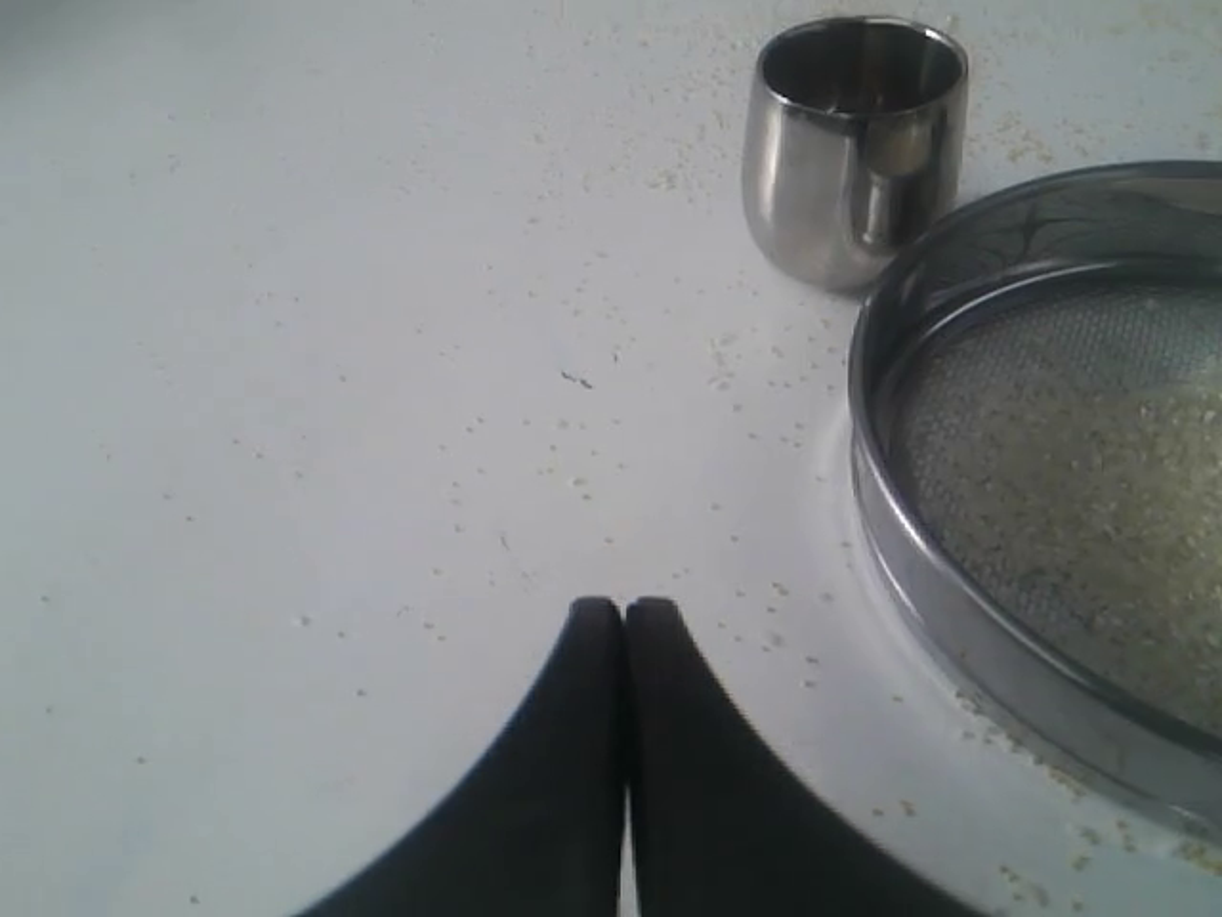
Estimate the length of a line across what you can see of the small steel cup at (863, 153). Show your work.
Actual span: about 6.9 cm
Endpoints: (747, 143), (960, 163)
Span in pixels = sqrt((960 - 747)^2 + (163 - 143)^2) = 214 px
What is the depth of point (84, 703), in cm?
24.7
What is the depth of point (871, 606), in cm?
25.0
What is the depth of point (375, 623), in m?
0.26
